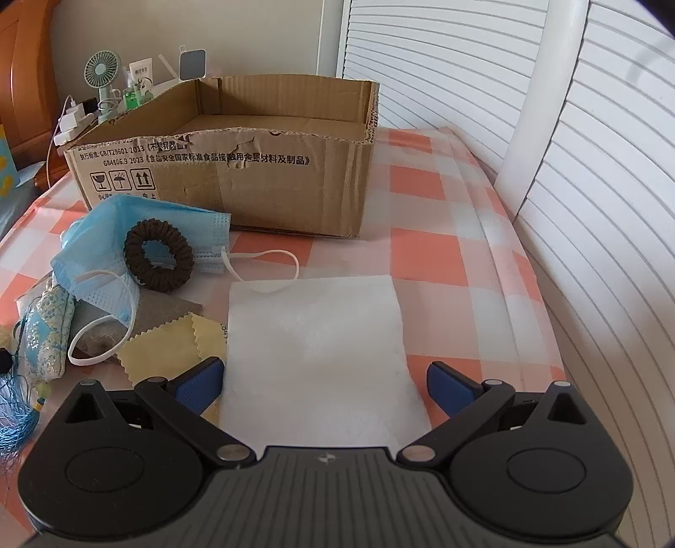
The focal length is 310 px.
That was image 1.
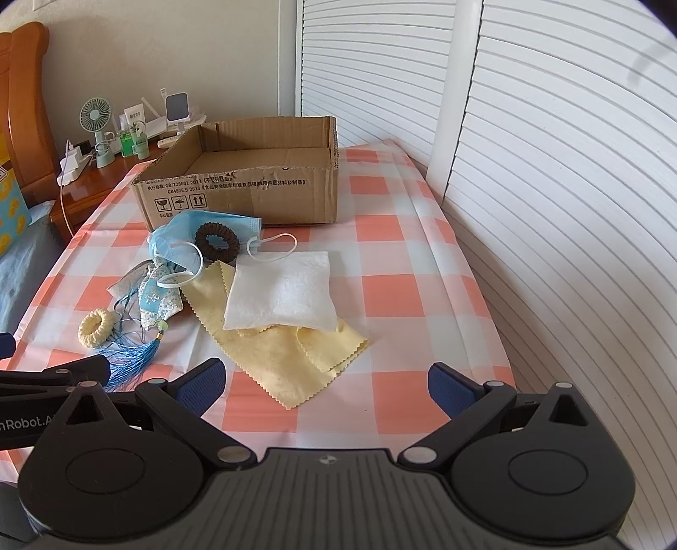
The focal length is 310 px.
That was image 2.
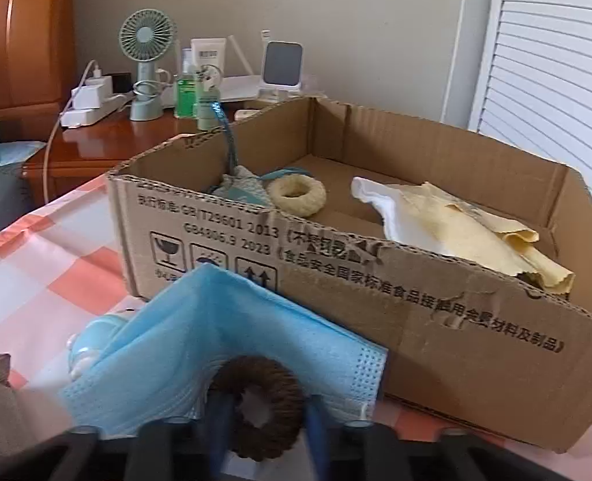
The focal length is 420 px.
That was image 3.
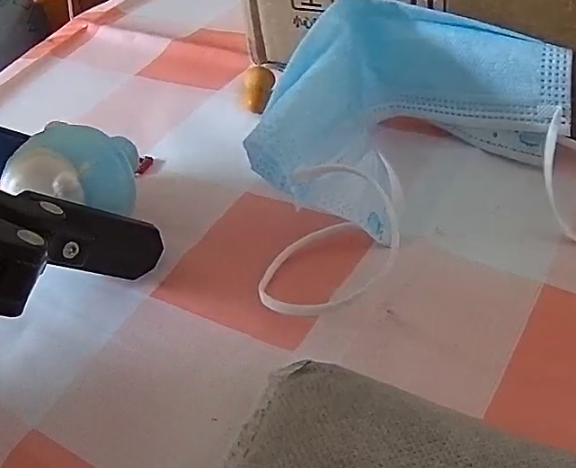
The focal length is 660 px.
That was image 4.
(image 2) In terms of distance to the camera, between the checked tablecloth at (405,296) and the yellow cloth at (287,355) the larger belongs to the checked tablecloth.
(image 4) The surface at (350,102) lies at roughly 22.4 cm from the camera.
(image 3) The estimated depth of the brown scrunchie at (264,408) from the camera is 12.7 cm.
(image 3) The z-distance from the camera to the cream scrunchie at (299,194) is 30.8 cm.
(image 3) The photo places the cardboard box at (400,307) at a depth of 16.0 cm.
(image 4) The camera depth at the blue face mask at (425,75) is 23.4 cm.
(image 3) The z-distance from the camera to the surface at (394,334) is 16.6 cm.
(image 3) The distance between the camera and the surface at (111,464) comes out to 7.5 cm.
